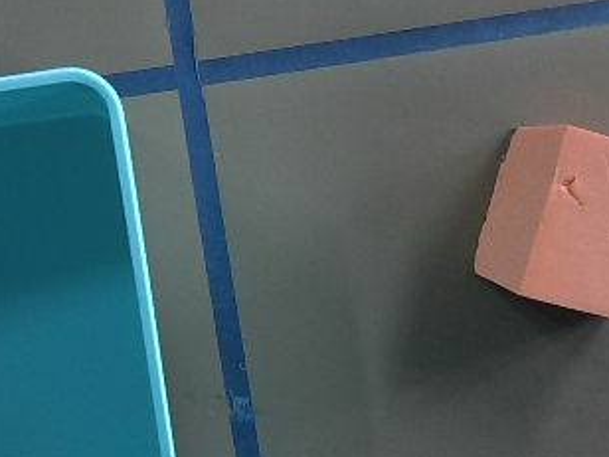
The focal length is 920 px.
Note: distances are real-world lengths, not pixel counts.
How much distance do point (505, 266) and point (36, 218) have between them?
0.180 meters

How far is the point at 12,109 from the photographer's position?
1.015ft

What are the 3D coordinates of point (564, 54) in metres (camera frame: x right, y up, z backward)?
(0.104, 0.070, -0.375)

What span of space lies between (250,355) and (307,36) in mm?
129

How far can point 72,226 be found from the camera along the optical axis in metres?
0.358

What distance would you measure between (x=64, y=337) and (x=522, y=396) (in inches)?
7.42

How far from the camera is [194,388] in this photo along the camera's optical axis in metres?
0.372

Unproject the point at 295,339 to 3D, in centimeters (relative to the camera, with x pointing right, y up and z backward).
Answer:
(-0.4, -4.5, -37.5)

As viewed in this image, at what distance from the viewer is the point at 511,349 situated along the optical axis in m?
0.386

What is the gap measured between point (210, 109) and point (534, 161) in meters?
0.124

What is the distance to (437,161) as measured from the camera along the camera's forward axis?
37.4 centimetres

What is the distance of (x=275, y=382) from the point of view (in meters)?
0.376

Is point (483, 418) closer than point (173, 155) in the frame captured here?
No

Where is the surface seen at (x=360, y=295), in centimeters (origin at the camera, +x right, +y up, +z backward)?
(2.3, -2.7, -37.6)

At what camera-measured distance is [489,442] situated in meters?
0.389

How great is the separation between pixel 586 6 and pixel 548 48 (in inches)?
0.88

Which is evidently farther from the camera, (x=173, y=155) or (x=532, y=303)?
(x=532, y=303)

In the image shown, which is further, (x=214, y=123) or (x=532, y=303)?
(x=532, y=303)

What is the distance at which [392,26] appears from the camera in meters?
0.365

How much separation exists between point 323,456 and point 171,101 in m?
0.156

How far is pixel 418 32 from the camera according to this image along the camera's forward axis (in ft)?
1.204
